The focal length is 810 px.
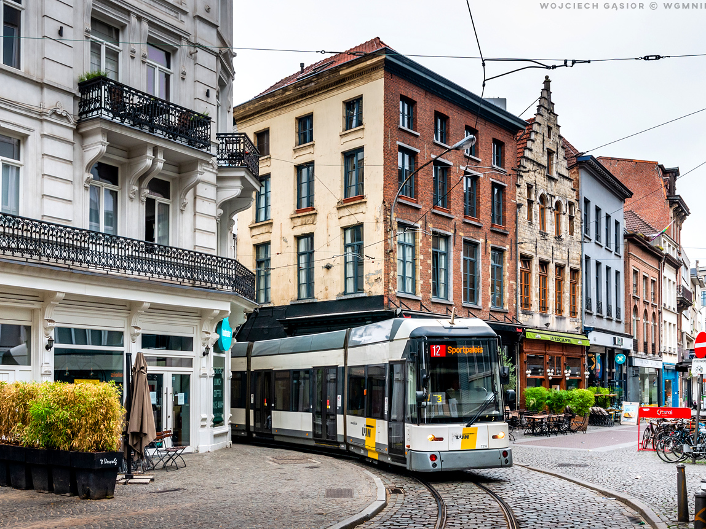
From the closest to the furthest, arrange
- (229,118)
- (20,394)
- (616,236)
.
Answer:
(20,394) < (229,118) < (616,236)

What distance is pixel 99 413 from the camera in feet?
40.2

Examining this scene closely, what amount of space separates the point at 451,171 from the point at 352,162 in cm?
446

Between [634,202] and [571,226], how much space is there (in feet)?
52.5

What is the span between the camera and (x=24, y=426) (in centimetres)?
1329

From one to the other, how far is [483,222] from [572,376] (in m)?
10.5

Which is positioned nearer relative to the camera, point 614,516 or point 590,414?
point 614,516

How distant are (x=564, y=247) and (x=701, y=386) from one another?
70.1 ft

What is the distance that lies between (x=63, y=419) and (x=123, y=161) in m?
8.17

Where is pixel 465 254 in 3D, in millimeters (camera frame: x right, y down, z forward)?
(4597, -402, 32961)

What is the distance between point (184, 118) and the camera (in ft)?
63.8

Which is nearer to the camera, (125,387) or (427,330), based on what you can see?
(427,330)

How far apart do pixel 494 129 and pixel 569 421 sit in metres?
13.0

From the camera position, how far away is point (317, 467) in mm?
16833

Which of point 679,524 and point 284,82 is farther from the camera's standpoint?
point 284,82

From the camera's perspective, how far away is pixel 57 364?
16878mm

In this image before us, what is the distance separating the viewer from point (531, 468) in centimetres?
1752

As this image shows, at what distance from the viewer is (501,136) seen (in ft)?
116

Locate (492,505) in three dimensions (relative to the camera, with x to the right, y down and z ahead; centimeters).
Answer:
(208, 360, 1207)

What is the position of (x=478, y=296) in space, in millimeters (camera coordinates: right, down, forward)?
(5167, 1314, 33252)

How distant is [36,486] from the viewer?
12.7m

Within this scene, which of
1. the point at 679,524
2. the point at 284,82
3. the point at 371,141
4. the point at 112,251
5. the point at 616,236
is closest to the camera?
the point at 679,524

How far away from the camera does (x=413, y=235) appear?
3019 centimetres
